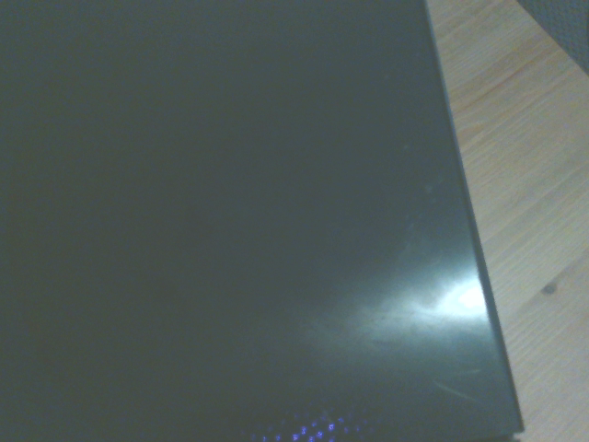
* **pixel (155, 405) range from camera:** 109 mm
* **depth excess of pixel (474, 175) over pixel (126, 295):** 222 mm
* **closer to camera (pixel (564, 273) vs pixel (94, 424)):** pixel (94, 424)
* **pixel (306, 217) to pixel (94, 424) straight line:** 58 mm
* **estimated 3D distance, pixel (564, 273) to pixel (474, 175):** 76 mm
* **distance between pixel (126, 295) and pixel (155, 405):** 22 mm
